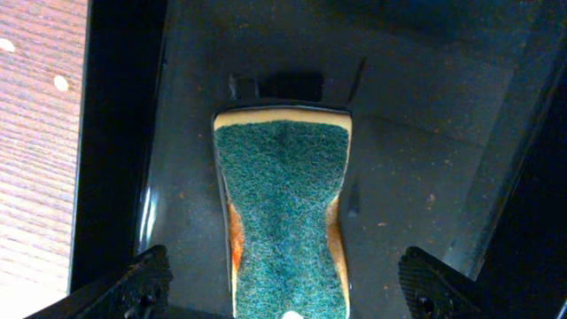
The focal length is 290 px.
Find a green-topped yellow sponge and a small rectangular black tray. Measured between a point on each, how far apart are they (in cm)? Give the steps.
Green-topped yellow sponge: pixel (283, 213), depth ≈ 11.1 cm
Small rectangular black tray: pixel (425, 159), depth ≈ 13.9 cm
Offset across the image ≈ 7.2 cm
Depth offset = 13.9 − 11.1 = 2.8 cm
Straight-line distance = √(offset across the image² + depth offset²) = √(7.2² + 2.8²) = 7.7 cm
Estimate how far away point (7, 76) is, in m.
0.133
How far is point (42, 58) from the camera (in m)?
0.131
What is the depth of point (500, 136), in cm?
13.7
